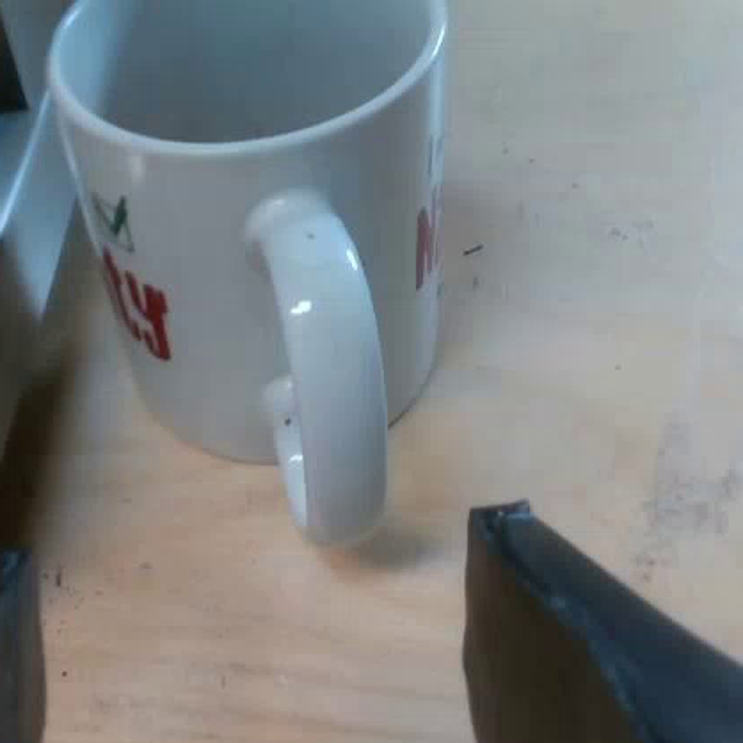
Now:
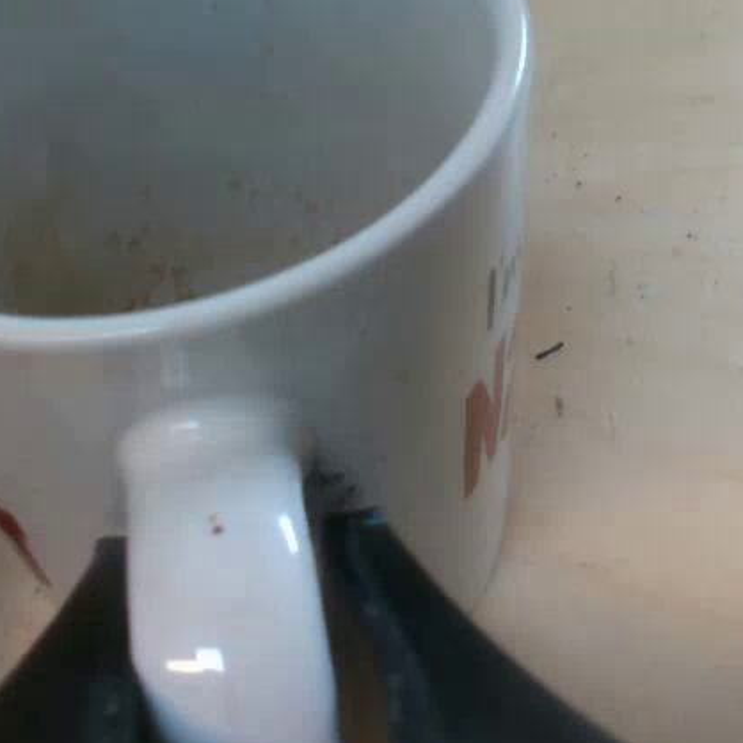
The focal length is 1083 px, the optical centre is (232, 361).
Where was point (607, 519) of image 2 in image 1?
[501, 345]
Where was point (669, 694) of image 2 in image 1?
[528, 436]
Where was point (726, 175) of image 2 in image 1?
[605, 149]
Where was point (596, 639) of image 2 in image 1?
[487, 408]
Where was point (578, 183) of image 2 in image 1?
[505, 151]
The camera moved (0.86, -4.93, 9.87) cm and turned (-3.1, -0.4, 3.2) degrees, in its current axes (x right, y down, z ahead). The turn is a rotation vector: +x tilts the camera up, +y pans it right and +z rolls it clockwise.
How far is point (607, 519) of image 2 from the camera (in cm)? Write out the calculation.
In image 1: (501, 345)
Lens distortion: small
With the camera's turn undone = (501, 345) rotated by (3.1, 0.4, -3.2) degrees = (507, 271)
Shift in y = 271 - 519 = -248 px
Pixels from centre = 271 - 361 = -90 px
Depth = (focal length × move down - pixels from centre × move ahead) / shift = (1083 × (-4.93) - (-90) × 9.87) / (-248) = (-5339.19 - (-888.3)) / (-248) = -4450.89 / (-248) = 17.9 cm
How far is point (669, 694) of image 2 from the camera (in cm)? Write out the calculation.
In image 1: (528, 436)
Lens distortion: small
With the camera's turn undone = (528, 436) rotated by (3.1, 0.4, -3.2) degrees = (538, 361)
Shift in y = 361 - 694 = -333 px
Pixels from centre = 361 - 361 = 0 px
Depth = (focal length × move down - pixels from centre × move ahead) / shift = (1083 × (-4.93) - 0 × 9.87) / (-333) = (-5339.19 - 0) / (-333) = -5339.19 / (-333) = 16.0 cm
